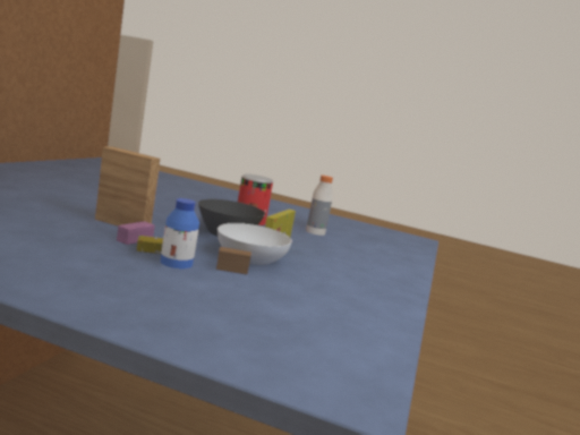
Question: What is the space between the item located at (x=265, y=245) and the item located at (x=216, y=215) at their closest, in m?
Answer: 0.014

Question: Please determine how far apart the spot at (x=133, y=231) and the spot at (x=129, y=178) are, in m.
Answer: 0.121

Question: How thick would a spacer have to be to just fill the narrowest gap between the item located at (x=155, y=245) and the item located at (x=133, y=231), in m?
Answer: 0.011

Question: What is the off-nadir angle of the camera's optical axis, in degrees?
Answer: 78

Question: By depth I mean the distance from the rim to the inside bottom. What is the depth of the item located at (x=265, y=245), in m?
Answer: 0.042

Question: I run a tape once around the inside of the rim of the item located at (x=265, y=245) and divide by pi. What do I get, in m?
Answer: 0.133

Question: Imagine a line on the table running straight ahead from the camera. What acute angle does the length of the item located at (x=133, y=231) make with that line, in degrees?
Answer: 26

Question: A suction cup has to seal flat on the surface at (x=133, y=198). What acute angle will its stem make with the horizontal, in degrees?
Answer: 0

